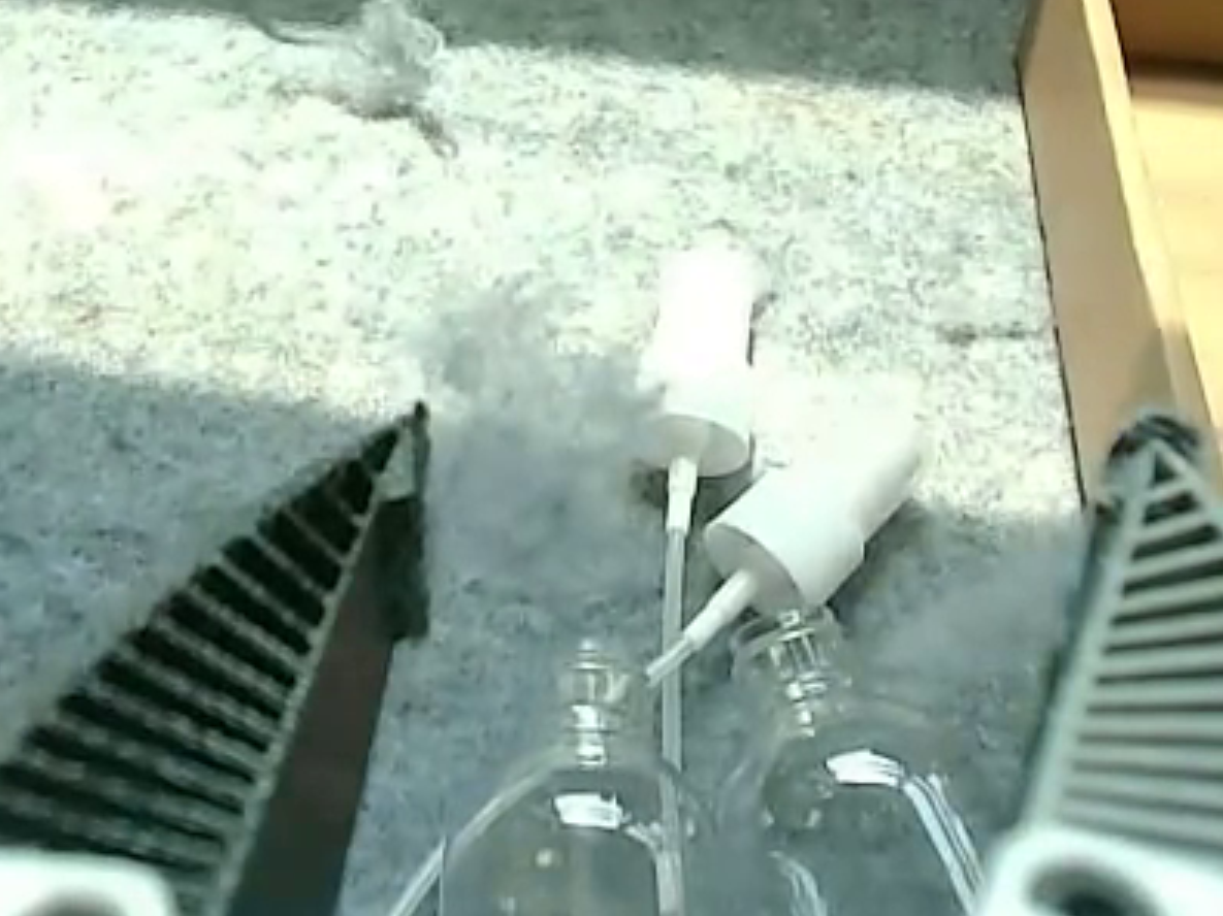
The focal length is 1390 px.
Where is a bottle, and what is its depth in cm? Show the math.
Position in the image: (849, 843)
Endpoints: (722, 803), (955, 803)
Size in pixels = 955 - 722 = 233 px
Real size ≈ 3.8 cm
Depth = focal length × real size / size in pixels = 1390 × 3.8 / 233 = 22.7 cm
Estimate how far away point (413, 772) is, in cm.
23.1
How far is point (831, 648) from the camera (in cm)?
24.3
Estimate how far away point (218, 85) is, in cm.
32.1
